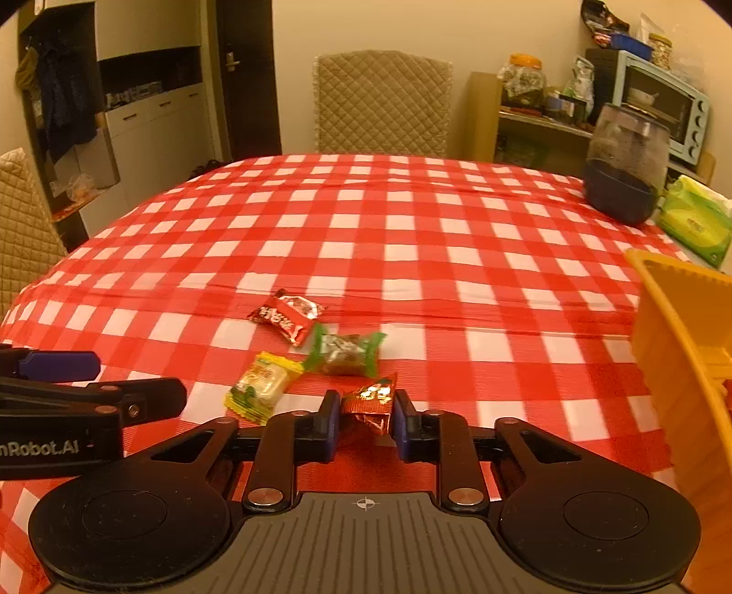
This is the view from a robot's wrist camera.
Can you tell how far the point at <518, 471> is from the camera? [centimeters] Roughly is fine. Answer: 7 cm
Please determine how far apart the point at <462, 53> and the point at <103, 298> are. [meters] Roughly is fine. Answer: 1.29 m
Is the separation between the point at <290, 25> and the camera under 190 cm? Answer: Yes
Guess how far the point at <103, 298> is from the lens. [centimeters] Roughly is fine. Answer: 25 cm
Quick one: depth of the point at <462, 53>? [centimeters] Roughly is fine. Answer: 92 cm
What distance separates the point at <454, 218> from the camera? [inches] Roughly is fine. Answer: 13 in
